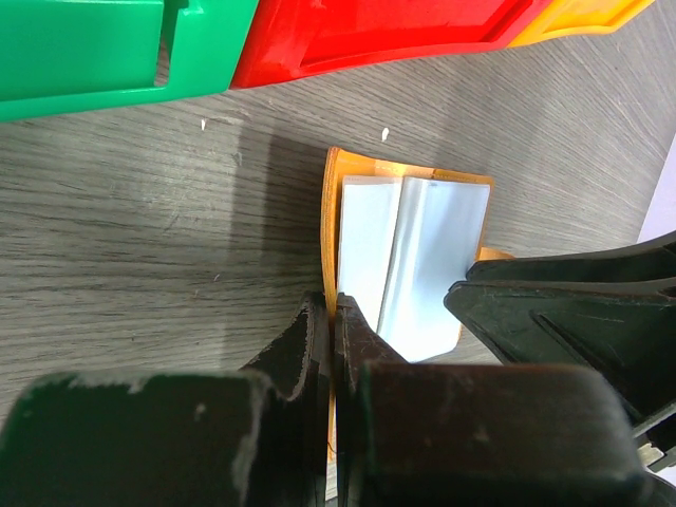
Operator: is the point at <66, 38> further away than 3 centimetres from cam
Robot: Yep
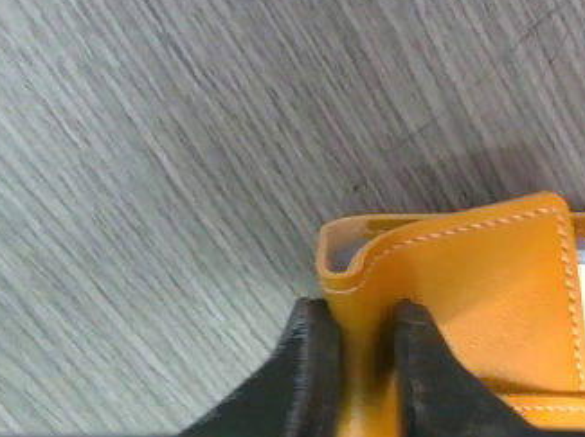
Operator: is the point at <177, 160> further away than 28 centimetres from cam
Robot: Nope
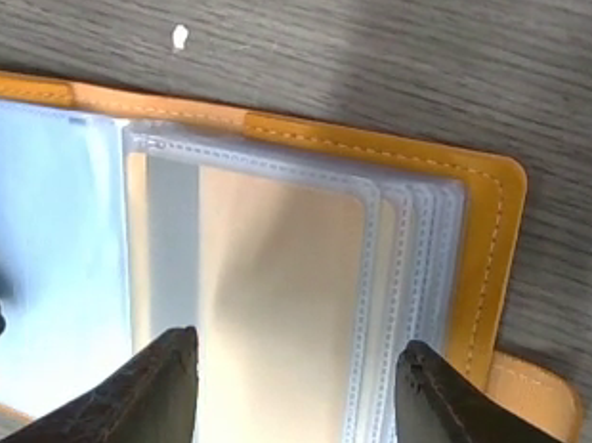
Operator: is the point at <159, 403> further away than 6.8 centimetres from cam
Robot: Yep
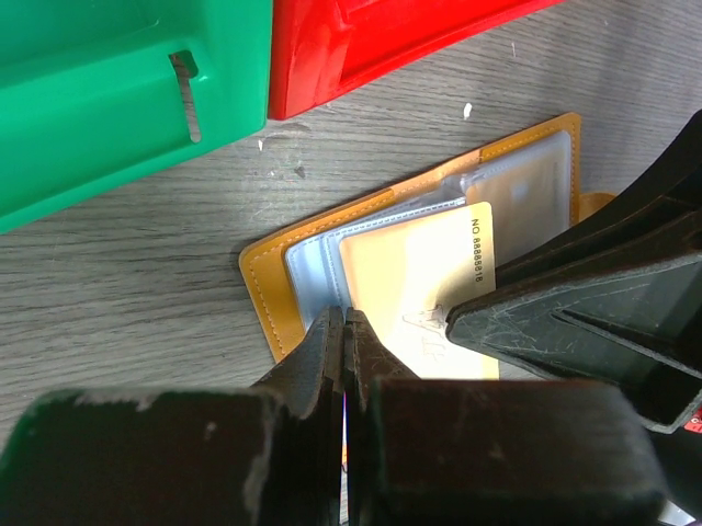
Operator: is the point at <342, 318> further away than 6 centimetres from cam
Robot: Yep
